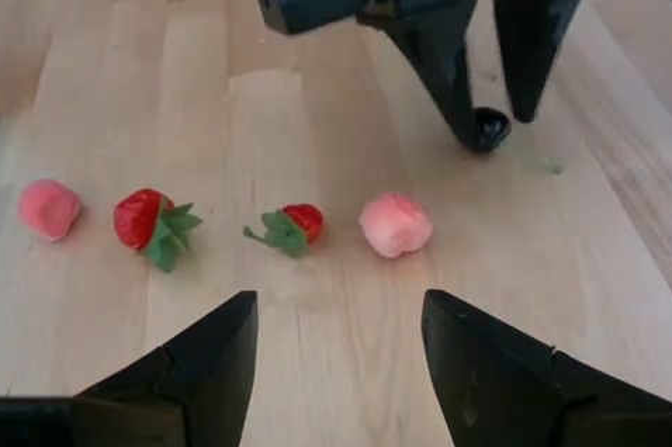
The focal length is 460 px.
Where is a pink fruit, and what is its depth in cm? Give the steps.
Location: (52, 210)
Opposite edges: (34, 231), (61, 183)
Apparent size = √((61 − 34)² + (231 − 183)²) = 55 px
Real size ≈ 2.9 cm
Depth = focal length × real size / apparent size = 460 × 2.9 / 55 = 24.3 cm
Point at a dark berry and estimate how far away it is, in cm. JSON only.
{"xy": [487, 124], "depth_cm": 22.9}
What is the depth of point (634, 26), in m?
0.28
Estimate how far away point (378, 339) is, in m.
0.20
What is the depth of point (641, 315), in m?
0.19
